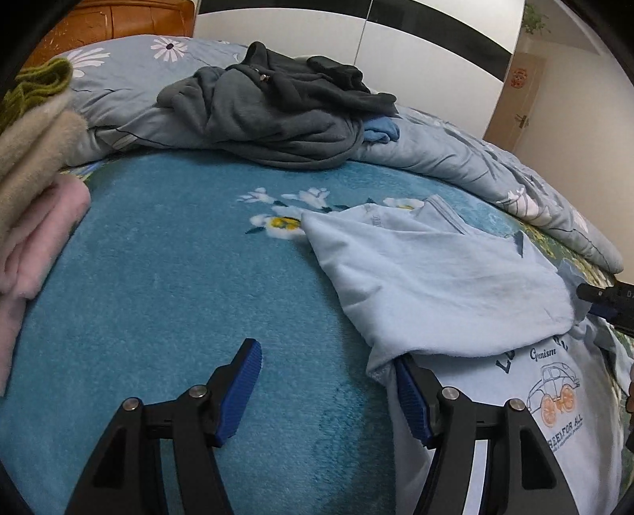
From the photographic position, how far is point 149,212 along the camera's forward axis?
7.19 inches

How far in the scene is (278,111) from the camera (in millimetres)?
241

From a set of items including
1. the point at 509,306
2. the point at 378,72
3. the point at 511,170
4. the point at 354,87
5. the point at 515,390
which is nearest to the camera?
the point at 515,390

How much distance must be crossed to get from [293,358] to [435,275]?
112 mm

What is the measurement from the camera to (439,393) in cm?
7.0

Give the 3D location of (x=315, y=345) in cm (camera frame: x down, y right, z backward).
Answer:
(4.7, -0.1, -12.5)

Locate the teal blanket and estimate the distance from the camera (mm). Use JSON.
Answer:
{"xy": [157, 276], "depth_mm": 138}

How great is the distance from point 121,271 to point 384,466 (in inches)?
7.83

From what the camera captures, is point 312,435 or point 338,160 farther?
point 338,160

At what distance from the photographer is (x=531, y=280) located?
17.2 centimetres

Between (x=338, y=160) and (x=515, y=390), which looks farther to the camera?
(x=338, y=160)

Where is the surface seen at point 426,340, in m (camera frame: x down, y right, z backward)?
(0.040, 0.054, -0.107)

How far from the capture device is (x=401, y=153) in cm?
32.3

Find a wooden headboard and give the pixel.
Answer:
(117, 17)

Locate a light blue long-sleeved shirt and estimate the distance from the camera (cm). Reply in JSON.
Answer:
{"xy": [437, 276], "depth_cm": 15.9}

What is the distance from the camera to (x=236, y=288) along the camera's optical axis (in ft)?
0.471

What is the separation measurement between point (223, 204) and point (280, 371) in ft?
0.514

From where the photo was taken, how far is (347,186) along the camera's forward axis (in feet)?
0.859

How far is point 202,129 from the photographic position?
0.244 metres

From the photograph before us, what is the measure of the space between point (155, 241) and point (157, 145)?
207 mm
